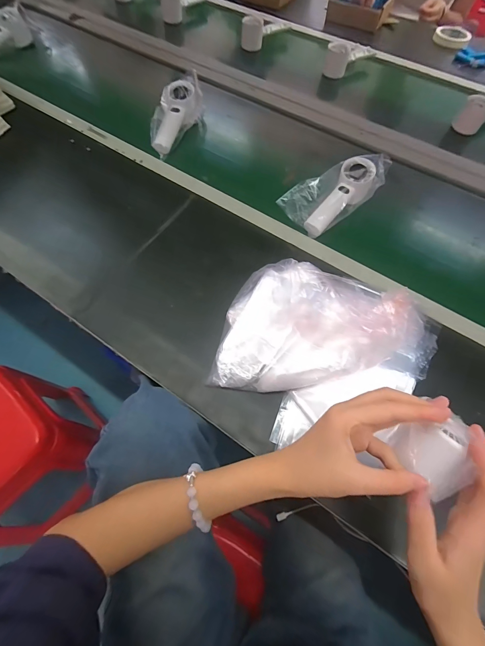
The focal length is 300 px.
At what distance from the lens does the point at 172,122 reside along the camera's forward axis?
605mm

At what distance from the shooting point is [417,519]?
0.24 meters

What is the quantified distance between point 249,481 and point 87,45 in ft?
3.87

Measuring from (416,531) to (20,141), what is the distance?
0.90m

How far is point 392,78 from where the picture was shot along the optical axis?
1173mm

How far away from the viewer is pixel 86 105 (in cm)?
92.5

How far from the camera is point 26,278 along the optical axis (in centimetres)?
47.4

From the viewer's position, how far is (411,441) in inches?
9.96

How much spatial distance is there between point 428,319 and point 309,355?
193 millimetres

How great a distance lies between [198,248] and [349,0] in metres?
0.93

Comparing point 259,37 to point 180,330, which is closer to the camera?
point 180,330

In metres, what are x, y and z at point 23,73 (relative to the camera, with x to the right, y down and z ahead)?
(-0.577, -0.658, 0.790)

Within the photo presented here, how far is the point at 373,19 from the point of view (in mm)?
828

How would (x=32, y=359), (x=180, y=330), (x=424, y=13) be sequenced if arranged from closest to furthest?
1. (x=180, y=330)
2. (x=424, y=13)
3. (x=32, y=359)

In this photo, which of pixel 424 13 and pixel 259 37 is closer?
pixel 259 37

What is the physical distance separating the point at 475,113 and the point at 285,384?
739mm

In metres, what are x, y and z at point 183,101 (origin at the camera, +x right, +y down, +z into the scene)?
(-0.119, -0.448, 0.606)

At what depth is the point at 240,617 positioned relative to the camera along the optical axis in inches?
16.43

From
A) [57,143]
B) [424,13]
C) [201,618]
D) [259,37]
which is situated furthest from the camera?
[424,13]

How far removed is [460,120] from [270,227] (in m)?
0.54

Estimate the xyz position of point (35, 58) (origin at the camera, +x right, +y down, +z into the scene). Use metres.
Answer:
(-0.549, -0.703, 0.796)

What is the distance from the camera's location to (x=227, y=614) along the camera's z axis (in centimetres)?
37.3
